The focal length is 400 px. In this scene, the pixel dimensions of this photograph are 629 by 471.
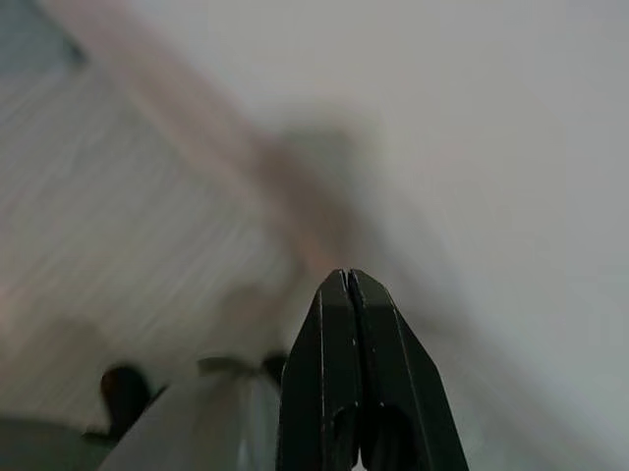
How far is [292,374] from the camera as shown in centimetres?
6.9

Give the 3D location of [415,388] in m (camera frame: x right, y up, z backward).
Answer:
(0.017, -0.027, -0.068)

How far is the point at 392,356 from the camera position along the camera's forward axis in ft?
0.239

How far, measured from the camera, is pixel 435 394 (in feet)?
0.223

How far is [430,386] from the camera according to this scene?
6.9 cm

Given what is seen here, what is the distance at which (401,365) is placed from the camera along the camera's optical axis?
72mm

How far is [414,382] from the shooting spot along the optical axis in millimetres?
69

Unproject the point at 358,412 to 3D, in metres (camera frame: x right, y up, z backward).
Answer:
(0.007, -0.030, -0.066)

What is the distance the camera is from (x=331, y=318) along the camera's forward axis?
8.2 cm

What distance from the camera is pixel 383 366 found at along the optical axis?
7.1cm

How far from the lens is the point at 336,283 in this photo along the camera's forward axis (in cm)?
10.0
